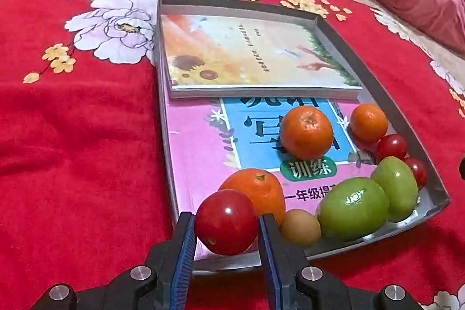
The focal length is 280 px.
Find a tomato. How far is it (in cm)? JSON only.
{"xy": [226, 219], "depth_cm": 11.1}
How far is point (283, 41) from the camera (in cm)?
30.8
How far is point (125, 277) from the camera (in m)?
0.075
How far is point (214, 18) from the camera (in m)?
0.307
